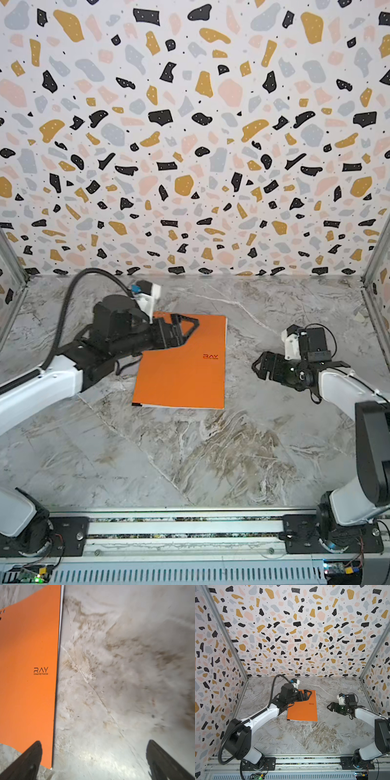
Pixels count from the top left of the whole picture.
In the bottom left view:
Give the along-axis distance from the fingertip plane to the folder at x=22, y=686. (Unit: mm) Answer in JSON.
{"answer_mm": 155}
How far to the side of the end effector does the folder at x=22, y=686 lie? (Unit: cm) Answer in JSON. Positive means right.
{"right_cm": -15.4}
